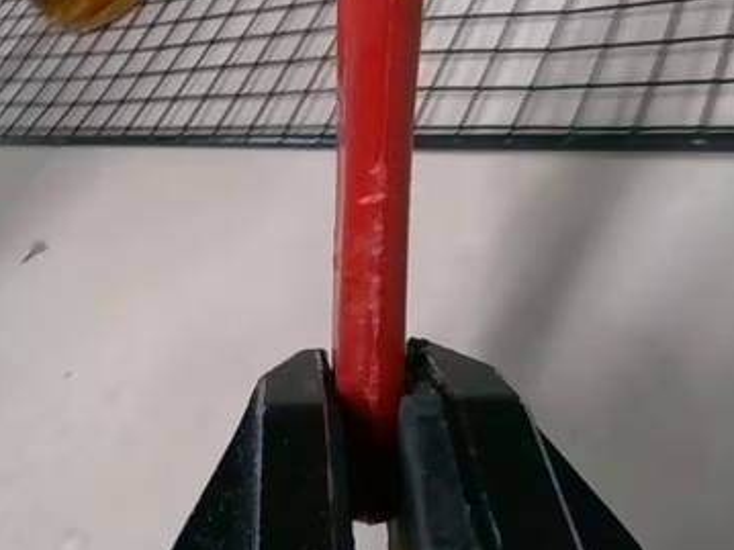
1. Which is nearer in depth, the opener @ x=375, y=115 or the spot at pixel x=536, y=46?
the opener @ x=375, y=115
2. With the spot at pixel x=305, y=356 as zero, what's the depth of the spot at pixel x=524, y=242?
7.6 centimetres
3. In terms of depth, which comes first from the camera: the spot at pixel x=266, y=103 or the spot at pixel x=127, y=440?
the spot at pixel x=127, y=440
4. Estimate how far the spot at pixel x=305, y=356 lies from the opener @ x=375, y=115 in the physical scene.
2.8 centimetres
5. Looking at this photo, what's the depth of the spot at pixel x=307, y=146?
20.7 centimetres
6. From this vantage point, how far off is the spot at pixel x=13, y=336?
21.8 centimetres
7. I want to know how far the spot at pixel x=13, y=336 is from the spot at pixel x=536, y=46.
15.9 centimetres
